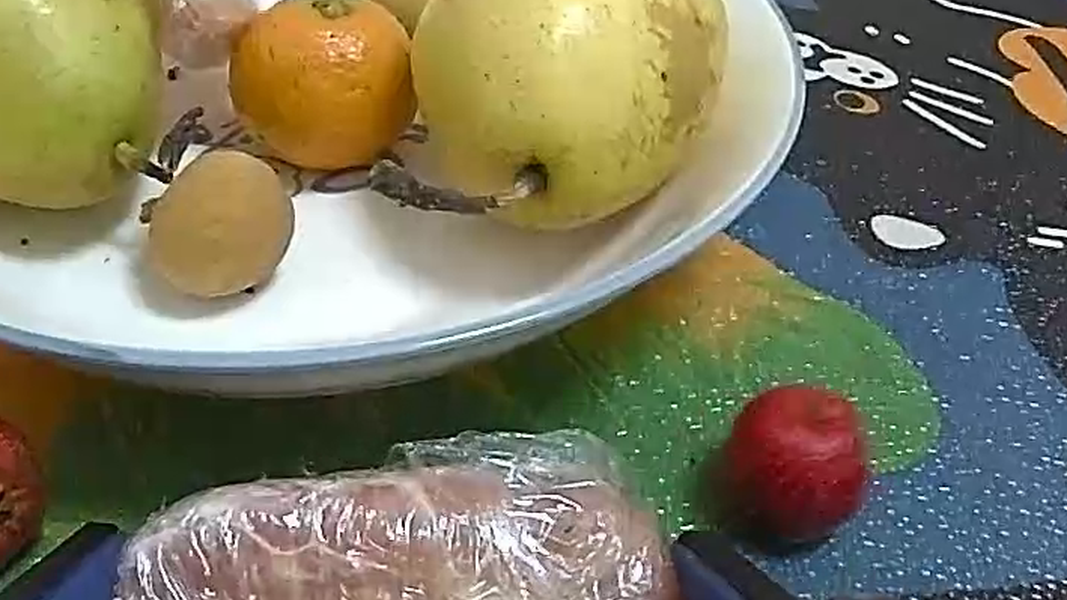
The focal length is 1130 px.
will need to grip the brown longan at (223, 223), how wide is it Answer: Roughly 2.4 cm.
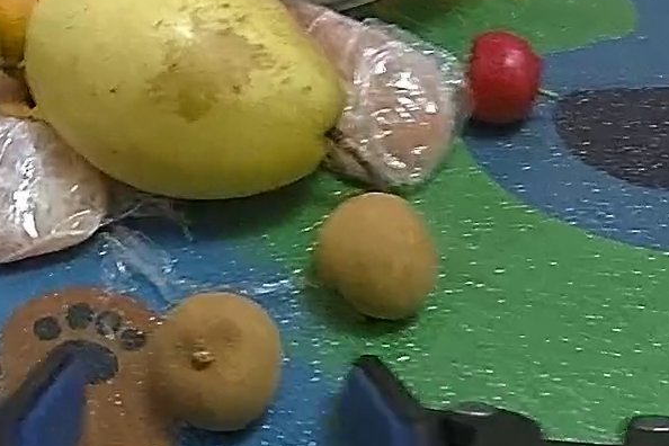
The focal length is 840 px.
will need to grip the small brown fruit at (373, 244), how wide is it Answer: Roughly 2.8 cm.
